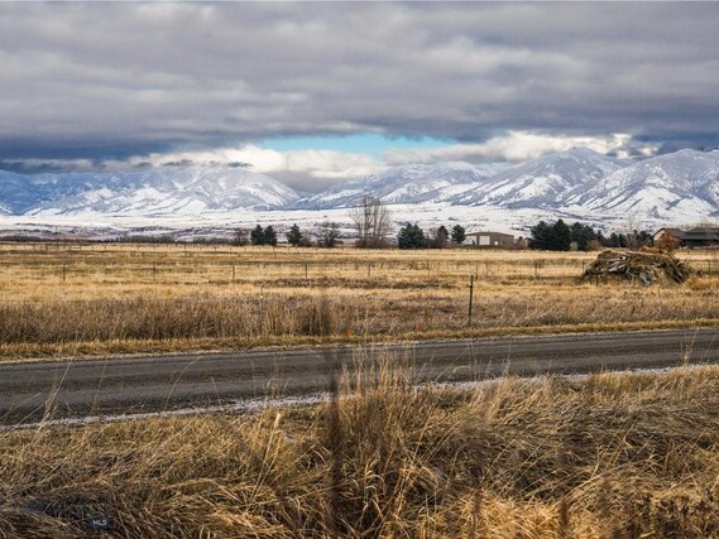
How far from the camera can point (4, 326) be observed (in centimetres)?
1560

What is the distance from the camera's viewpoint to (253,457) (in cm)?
611

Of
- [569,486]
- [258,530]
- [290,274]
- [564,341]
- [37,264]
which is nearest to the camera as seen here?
[258,530]

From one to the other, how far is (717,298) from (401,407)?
73.7 ft

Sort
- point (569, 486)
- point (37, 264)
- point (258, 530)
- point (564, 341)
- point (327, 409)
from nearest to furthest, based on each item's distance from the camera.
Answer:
point (258, 530) < point (569, 486) < point (327, 409) < point (564, 341) < point (37, 264)

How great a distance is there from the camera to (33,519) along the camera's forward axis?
518 centimetres

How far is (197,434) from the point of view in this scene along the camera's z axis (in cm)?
670

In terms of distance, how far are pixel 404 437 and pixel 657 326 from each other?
49.6 feet

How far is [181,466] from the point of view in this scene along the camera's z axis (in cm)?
597

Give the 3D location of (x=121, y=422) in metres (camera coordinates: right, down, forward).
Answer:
(-2.36, 1.52, 8.09)

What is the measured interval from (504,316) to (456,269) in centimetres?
4772

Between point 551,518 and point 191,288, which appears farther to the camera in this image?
point 191,288

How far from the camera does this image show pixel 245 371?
12.5 meters

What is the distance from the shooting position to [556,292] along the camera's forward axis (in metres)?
36.7

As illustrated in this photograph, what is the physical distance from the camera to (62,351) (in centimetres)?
1432

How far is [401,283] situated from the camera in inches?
1847

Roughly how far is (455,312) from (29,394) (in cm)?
1545

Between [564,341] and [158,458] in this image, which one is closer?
[158,458]

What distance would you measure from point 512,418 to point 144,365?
7.59 meters

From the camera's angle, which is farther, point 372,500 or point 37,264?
point 37,264

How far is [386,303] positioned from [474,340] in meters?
11.1

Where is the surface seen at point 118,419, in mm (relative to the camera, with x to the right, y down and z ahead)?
(-2560, 1595, 8635)

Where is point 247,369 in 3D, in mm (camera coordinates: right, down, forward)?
(-1768, 1570, 12786)
